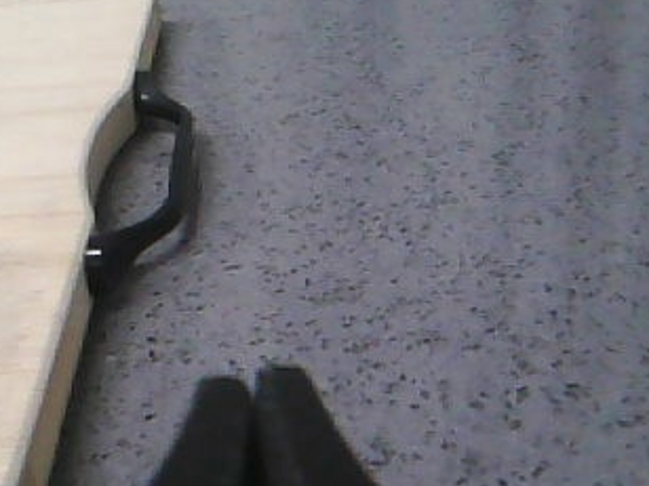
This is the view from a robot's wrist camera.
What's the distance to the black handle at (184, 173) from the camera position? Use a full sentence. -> The range from the camera to the black handle at (184, 173) is 11.5 inches.
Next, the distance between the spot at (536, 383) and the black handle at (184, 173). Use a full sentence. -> A string stretched from the spot at (536, 383) to the black handle at (184, 173) would measure 4.6 inches.
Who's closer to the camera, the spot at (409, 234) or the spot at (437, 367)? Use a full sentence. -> Weighing the spot at (409, 234) against the spot at (437, 367) for camera distance, the nearer is the spot at (437, 367).
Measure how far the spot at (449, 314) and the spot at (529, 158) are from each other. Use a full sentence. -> The segment joining the spot at (449, 314) and the spot at (529, 158) has a length of 3.1 inches.
